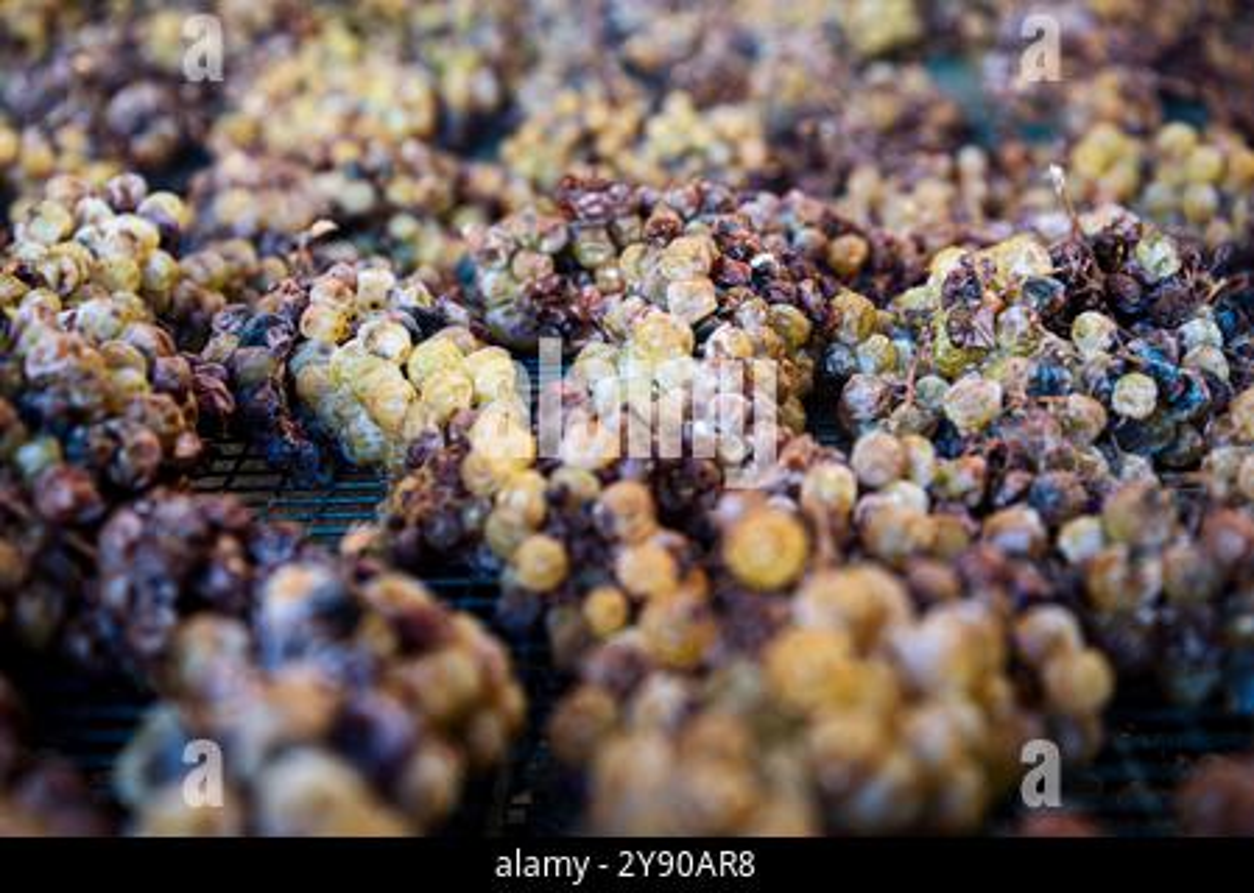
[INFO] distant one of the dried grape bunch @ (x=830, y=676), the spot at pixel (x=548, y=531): spot at pixel (x=548, y=531)
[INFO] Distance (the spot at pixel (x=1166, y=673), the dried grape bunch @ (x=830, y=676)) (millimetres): 88
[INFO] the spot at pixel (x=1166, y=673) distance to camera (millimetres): 343
